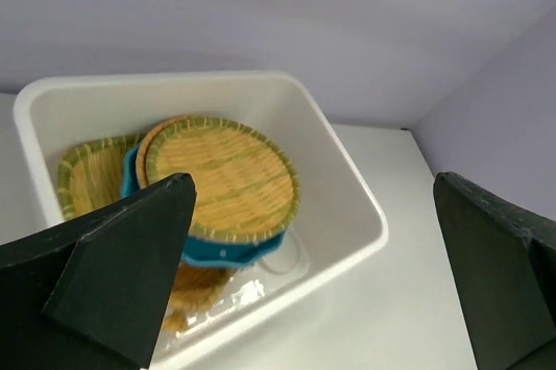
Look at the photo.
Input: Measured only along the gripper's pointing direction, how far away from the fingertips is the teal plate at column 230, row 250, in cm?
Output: 9.2 centimetres
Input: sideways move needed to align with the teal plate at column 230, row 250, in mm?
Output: 96 millimetres to the left
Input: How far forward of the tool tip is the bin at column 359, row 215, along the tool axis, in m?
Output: 0.170 metres
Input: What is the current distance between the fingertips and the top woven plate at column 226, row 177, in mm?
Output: 365 millimetres
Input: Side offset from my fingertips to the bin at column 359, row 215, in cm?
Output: 4.6 centimetres to the right
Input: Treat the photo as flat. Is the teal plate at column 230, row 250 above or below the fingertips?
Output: below
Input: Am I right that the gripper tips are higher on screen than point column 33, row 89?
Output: no
